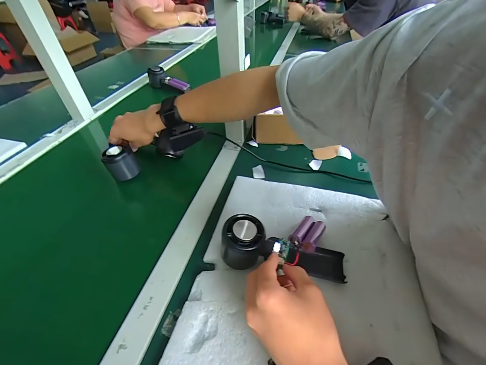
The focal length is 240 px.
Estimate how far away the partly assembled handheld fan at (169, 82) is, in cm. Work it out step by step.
Edges: (147, 75), (189, 84)
Real size ~ 14.5 cm
Size in the image = sqrt((189 - 147)**2 + (84 - 75)**2) = 43 px
Distance from the camera = focal length * real size / size in the image = 240 * 14.5 / 43 = 80.9 cm
